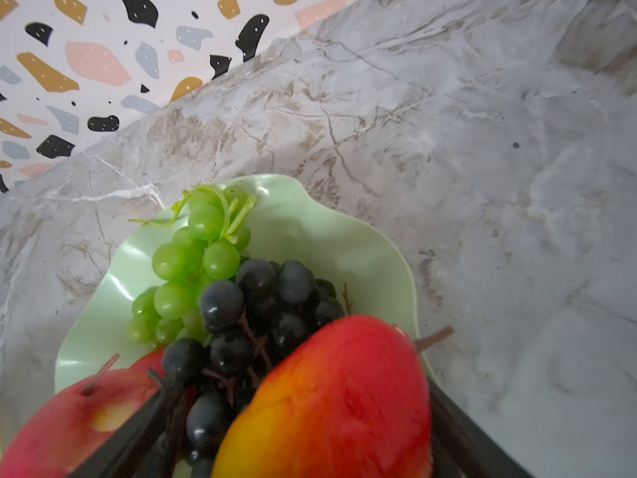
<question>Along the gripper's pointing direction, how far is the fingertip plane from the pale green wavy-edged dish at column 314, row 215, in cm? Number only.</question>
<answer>6.5</answer>
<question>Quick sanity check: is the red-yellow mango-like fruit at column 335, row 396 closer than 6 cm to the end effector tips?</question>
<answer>Yes.</answer>
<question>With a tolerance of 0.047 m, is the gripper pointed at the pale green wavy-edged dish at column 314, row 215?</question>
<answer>Yes.</answer>
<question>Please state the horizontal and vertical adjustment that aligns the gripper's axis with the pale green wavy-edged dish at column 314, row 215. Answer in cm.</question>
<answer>right by 0.7, up by 3.6</answer>
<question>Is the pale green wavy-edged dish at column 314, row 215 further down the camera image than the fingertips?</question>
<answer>No.</answer>
